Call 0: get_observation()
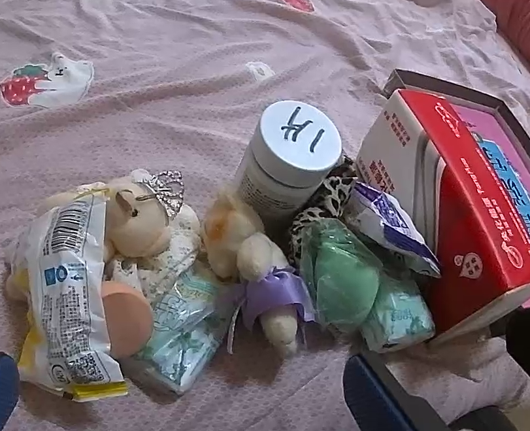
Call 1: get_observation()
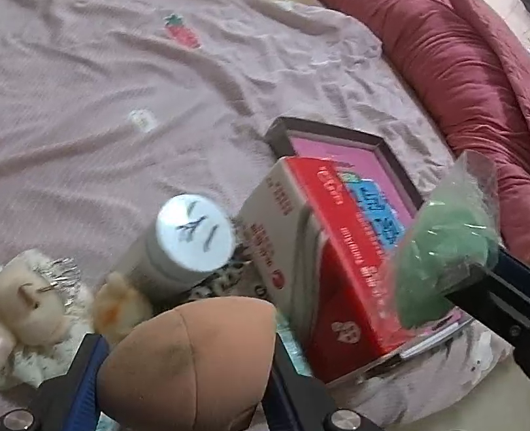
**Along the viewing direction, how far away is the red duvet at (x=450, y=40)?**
Estimated at 87.2 cm.

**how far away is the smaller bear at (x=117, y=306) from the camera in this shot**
21.8 cm, roughly.

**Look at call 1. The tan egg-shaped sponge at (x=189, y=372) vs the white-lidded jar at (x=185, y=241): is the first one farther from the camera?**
No

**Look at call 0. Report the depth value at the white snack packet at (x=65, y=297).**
About 16.3 cm from the camera.

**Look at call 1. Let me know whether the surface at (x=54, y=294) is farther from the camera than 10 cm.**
Yes

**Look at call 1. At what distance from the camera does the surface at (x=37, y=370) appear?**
The surface at (x=37, y=370) sits about 18.9 cm away.

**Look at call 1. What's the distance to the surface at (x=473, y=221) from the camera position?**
Around 15.3 cm.

